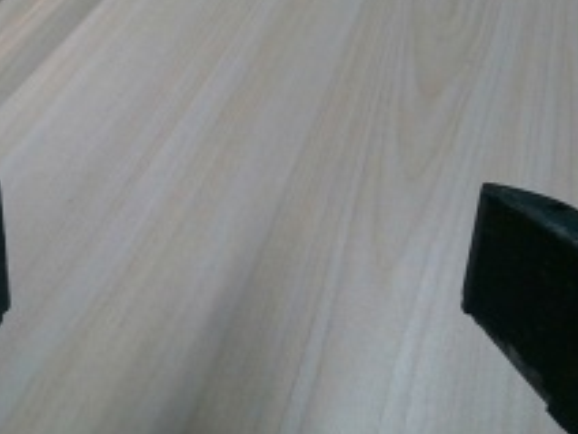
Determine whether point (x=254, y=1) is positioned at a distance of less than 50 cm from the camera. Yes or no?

Yes.

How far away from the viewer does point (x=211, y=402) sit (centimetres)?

15.2 cm.

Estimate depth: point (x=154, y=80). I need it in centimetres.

20.2 cm.

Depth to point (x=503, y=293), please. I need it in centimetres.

9.5 cm.

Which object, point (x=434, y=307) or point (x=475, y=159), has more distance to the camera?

Point (x=475, y=159).

